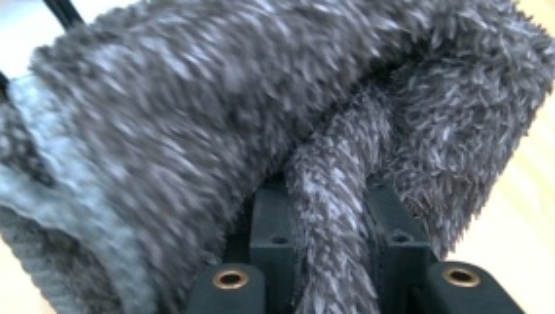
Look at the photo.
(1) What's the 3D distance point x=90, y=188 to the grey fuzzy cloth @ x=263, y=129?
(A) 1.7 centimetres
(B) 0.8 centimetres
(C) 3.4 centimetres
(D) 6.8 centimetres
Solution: C
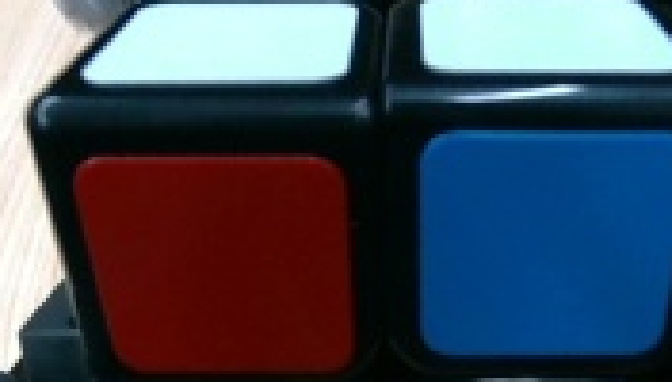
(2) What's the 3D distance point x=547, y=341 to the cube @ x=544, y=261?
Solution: 0.7 centimetres
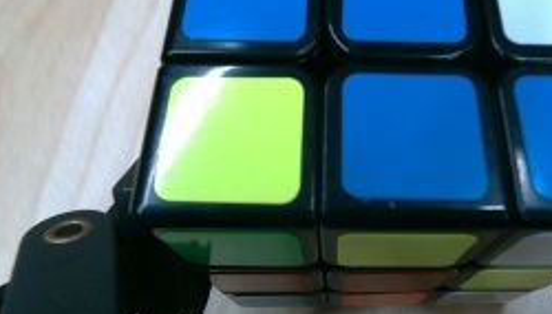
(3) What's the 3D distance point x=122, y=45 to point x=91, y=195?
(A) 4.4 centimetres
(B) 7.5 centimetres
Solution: A
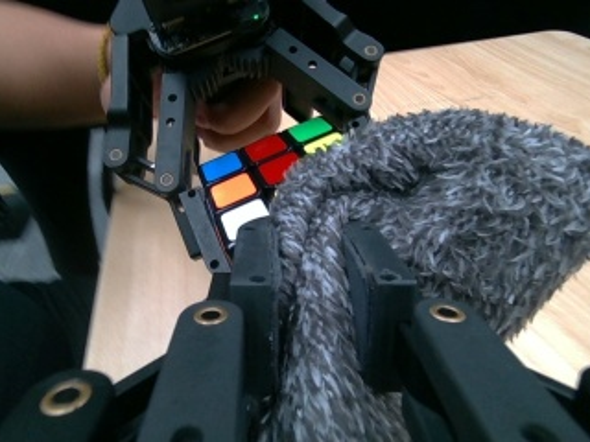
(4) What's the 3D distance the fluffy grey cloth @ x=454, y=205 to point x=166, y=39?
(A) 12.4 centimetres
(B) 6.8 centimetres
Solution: A
